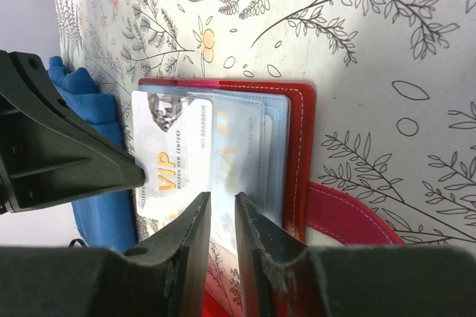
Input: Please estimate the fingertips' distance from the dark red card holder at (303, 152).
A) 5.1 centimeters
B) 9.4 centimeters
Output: A) 5.1 centimeters
